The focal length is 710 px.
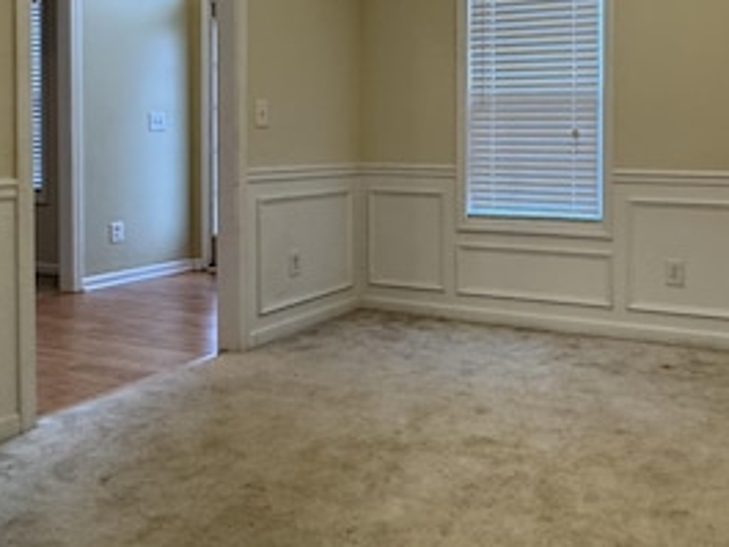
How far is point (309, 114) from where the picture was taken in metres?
3.99

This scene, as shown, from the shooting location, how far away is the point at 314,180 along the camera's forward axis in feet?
13.4

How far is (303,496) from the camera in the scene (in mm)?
2328

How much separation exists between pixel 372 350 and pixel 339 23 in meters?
1.89

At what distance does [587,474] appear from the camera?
226 centimetres

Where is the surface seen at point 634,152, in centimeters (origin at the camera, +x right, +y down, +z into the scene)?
(140, -62, 342)

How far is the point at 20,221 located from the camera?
2872mm

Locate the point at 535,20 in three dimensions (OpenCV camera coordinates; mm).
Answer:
(931, -1392, 3632)

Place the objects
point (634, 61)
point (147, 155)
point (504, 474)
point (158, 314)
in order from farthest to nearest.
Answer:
1. point (147, 155)
2. point (158, 314)
3. point (634, 61)
4. point (504, 474)

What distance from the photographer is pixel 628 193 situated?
348cm

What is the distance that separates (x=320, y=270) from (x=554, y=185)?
1.41 meters

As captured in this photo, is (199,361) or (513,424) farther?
(199,361)

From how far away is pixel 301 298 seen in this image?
411 centimetres

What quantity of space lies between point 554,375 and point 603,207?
985 millimetres

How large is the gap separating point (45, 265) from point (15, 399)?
3227mm

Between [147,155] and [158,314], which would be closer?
[158,314]

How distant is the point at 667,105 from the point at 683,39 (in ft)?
1.13

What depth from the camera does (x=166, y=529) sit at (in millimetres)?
2231

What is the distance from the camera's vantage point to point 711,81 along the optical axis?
3121 millimetres

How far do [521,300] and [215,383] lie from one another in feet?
5.25

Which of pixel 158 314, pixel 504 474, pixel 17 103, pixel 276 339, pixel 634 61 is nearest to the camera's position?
pixel 504 474

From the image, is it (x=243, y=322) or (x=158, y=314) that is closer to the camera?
(x=243, y=322)

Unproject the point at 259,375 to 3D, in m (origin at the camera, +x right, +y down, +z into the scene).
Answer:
(-0.41, 0.42, 3.46)
